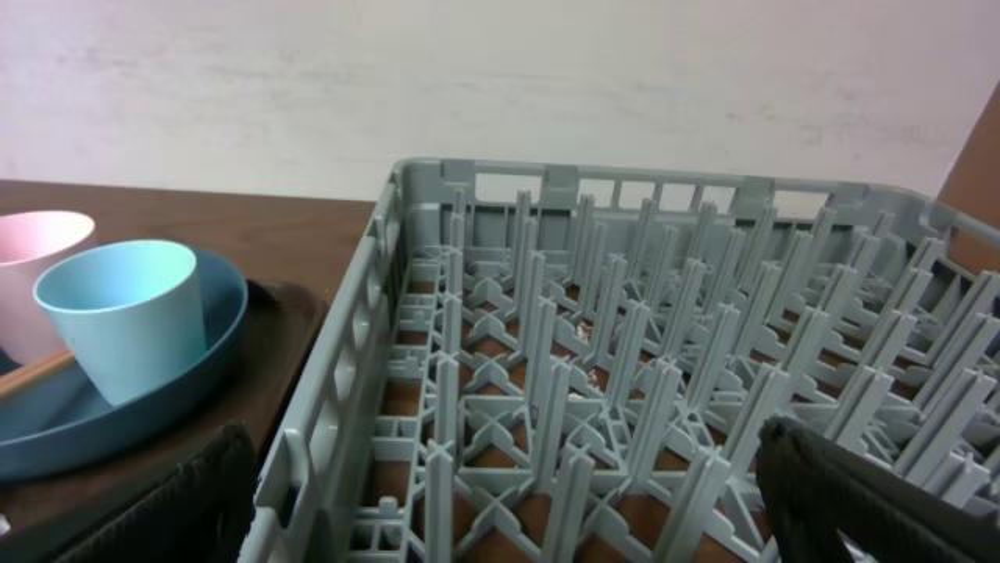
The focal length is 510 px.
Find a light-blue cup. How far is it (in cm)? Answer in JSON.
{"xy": [144, 352], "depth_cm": 27.7}
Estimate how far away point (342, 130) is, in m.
0.569
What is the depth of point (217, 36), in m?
0.521
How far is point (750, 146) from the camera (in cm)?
57.3
